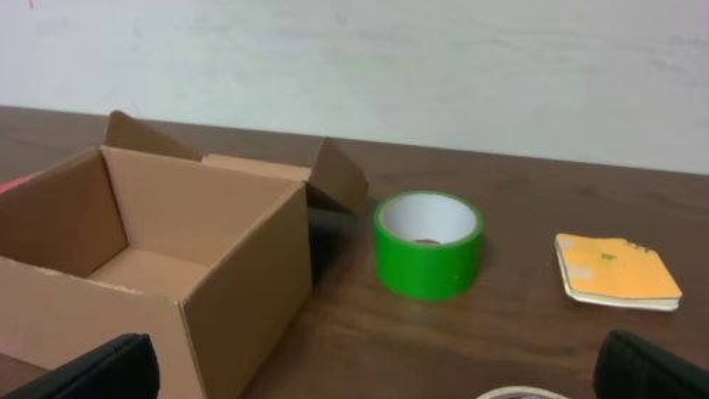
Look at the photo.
What's the distance from my viewpoint to pixel column 228, row 171? [meters] Format: JSON
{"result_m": 0.342}
Next, the distance between pixel column 543, row 161 and pixel column 448, row 137. [meters] Format: JSON
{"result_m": 0.123}
Is the camera closer to pixel column 30, row 360 than to pixel column 503, row 26? Format: JSON
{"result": true}
Distance of pixel column 448, row 137 from the lens? [meters] Format: JSON
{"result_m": 0.607}
Which is closer to the camera if you compare pixel column 497, row 283 and pixel column 543, row 161? Format: JSON
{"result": "pixel column 497, row 283"}
distance from camera to pixel column 574, row 98? [meters] Format: JSON
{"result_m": 0.537}
Based on this photo, what's the distance between pixel column 228, row 171 and pixel column 503, row 26? [meters] Format: JSON
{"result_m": 0.364}
